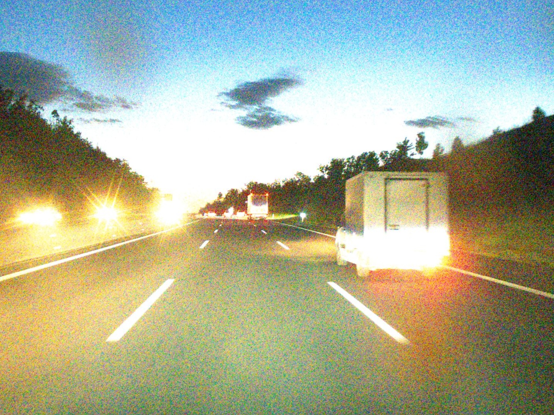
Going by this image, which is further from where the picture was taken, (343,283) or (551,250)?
(551,250)

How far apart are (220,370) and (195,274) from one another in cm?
901

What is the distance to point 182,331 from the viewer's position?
27.0 ft

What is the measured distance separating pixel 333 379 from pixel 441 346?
201cm

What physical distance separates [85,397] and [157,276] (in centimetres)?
926

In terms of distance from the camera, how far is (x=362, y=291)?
40.4 ft

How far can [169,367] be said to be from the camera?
248 inches

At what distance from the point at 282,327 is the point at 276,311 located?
1380 millimetres

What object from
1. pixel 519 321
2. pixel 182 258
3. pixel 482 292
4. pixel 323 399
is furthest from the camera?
pixel 182 258

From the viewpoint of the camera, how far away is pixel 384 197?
13549 millimetres

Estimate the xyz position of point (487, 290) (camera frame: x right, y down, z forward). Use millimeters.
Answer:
(3985, 1514, 12515)

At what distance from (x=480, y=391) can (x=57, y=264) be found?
14.0 meters

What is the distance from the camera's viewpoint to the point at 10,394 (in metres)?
5.27

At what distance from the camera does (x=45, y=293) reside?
11536 mm

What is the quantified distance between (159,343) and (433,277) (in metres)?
7.88

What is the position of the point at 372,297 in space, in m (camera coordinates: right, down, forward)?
(1.64, 1.49, 11.38)

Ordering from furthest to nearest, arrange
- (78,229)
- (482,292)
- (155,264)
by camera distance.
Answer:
(78,229) > (155,264) > (482,292)

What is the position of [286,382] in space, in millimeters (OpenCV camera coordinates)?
(80, 1464, 5708)

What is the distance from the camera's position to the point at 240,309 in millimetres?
9893

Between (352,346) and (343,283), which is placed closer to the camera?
(352,346)

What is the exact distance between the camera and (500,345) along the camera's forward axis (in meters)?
7.56

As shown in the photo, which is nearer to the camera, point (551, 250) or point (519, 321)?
point (519, 321)

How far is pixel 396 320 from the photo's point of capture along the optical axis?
907 centimetres
